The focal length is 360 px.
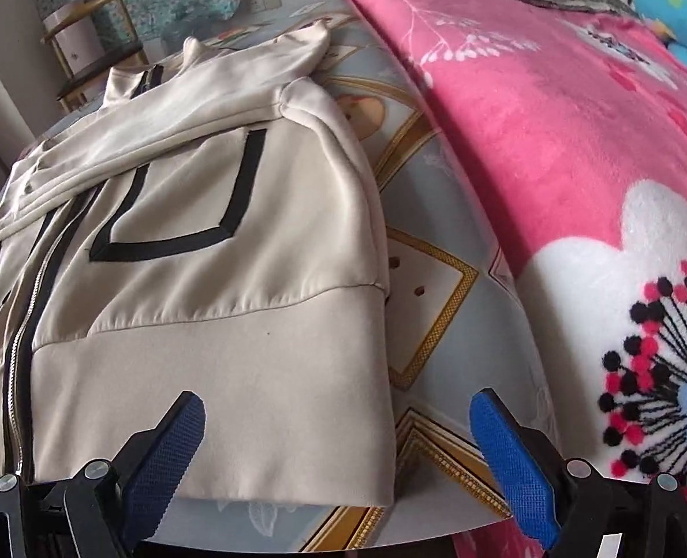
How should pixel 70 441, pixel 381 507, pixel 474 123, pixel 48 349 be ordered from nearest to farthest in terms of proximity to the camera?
pixel 381 507 < pixel 70 441 < pixel 48 349 < pixel 474 123

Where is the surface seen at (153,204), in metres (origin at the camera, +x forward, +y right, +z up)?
(0.214, -0.128, 0.052)

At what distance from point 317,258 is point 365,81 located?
19.3 centimetres

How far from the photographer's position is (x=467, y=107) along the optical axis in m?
0.249

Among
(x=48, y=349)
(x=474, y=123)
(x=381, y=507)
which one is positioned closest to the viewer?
(x=381, y=507)

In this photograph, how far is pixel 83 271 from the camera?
0.610 ft

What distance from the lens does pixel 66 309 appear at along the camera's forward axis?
0.568ft

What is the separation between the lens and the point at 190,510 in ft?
0.410

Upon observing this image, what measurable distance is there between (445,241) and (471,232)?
18mm

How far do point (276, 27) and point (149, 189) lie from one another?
0.421m

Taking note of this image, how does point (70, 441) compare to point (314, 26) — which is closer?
point (70, 441)

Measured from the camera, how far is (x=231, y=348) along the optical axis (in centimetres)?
15.1

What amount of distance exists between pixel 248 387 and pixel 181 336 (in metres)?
0.045

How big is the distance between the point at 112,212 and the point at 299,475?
9.14 inches

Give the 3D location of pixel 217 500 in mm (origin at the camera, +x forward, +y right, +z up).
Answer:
(125, -55, -95)

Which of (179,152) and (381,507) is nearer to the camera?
(381,507)

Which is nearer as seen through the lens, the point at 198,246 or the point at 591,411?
the point at 591,411

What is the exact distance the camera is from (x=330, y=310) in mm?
151

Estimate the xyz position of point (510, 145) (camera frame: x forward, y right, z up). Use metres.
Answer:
(0.211, 0.113, 0.092)

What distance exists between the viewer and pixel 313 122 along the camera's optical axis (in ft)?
0.730

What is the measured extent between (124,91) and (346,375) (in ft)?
1.693

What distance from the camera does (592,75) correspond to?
0.834 ft

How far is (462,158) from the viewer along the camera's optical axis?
0.246 m
